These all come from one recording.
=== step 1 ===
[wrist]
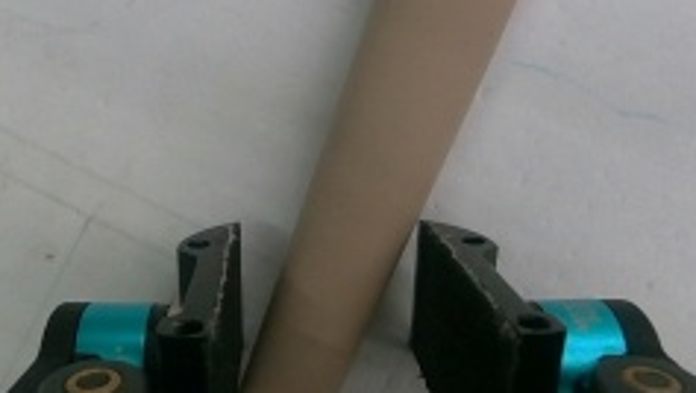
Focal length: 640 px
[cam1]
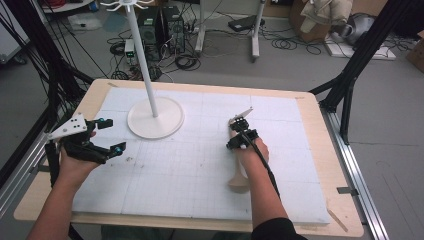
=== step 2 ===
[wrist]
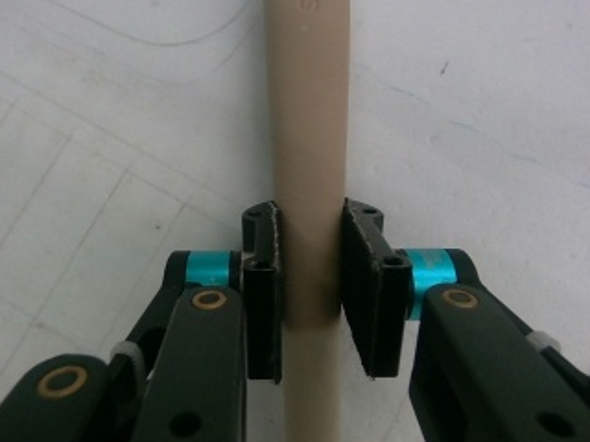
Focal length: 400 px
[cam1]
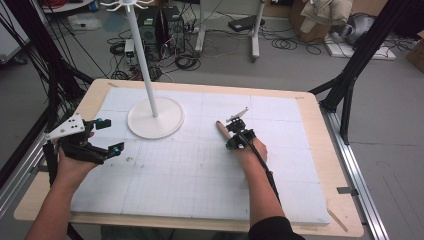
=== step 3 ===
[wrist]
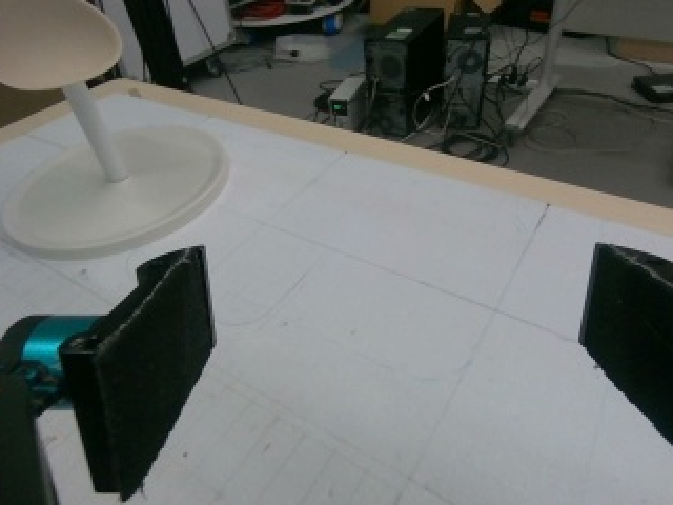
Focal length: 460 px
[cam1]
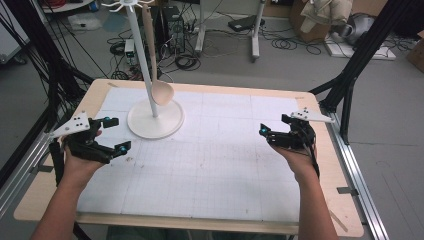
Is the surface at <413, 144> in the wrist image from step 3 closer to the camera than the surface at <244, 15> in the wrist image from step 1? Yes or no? no
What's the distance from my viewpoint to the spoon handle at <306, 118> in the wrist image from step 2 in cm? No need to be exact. 8 centimeters
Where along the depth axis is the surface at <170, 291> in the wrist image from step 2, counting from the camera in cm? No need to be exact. 7 centimeters
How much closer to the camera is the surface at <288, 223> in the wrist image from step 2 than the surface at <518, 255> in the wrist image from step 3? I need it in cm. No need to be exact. 25 centimeters
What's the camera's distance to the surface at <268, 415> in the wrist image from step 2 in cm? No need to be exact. 9 centimeters
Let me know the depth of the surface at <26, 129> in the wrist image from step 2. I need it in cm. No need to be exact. 11 centimeters
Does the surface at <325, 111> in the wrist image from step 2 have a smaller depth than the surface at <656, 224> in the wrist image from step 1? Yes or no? yes
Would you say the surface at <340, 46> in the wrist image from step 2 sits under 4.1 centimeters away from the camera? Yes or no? no
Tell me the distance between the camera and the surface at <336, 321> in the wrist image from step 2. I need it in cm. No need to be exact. 9 centimeters
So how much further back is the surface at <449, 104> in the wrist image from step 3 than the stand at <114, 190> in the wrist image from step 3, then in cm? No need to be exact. 128 centimeters
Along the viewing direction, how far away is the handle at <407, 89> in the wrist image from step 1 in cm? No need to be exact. 9 centimeters
